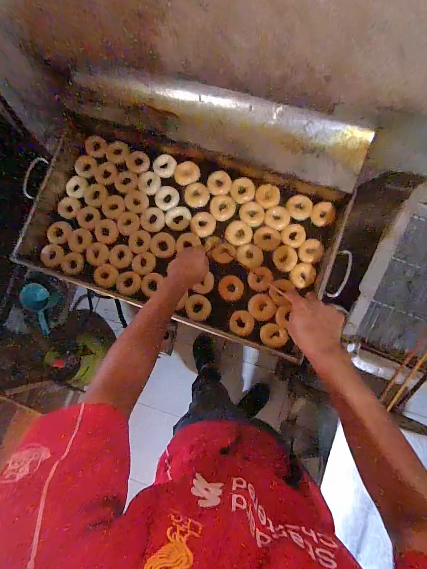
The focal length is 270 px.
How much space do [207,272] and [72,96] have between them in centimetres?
62.2

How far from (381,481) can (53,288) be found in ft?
2.33

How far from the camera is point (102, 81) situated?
2.575 feet

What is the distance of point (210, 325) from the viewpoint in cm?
74.5

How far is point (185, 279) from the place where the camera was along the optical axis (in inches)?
30.40

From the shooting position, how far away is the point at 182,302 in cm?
75.7

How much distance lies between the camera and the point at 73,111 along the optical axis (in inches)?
31.65

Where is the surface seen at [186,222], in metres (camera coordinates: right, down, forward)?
(-0.079, -0.182, 0.810)

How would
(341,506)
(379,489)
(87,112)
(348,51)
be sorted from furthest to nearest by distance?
(87,112) > (341,506) > (348,51) > (379,489)

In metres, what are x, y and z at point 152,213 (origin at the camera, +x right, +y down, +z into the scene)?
(-0.183, -0.210, 0.822)

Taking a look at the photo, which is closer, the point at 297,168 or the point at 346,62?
the point at 346,62

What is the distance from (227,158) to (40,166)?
0.52 metres

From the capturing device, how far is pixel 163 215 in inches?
32.19

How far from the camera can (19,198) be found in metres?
0.74

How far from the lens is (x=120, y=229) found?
82.3cm

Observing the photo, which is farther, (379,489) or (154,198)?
(154,198)

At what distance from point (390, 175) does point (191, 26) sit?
1.962ft

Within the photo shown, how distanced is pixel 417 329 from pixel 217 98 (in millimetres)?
818

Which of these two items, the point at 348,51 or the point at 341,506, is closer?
the point at 348,51

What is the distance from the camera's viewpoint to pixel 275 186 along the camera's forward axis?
0.81 metres

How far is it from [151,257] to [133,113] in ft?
1.35

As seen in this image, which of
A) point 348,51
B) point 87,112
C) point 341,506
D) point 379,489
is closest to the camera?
point 379,489

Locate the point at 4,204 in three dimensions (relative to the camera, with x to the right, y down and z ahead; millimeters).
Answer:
(-539, -203, 707)
